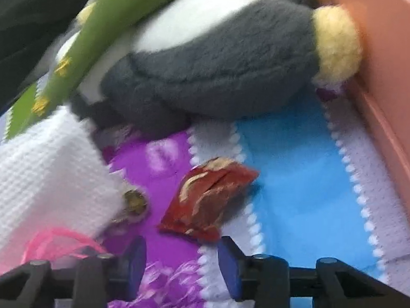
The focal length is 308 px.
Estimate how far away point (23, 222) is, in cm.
15.5
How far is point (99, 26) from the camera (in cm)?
23.5
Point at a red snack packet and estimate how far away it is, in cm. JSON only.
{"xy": [208, 199], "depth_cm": 20.5}
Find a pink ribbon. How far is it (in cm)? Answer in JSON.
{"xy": [60, 245], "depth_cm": 16.7}
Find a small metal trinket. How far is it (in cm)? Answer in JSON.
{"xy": [133, 204], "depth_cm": 23.1}
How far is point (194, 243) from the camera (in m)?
0.206
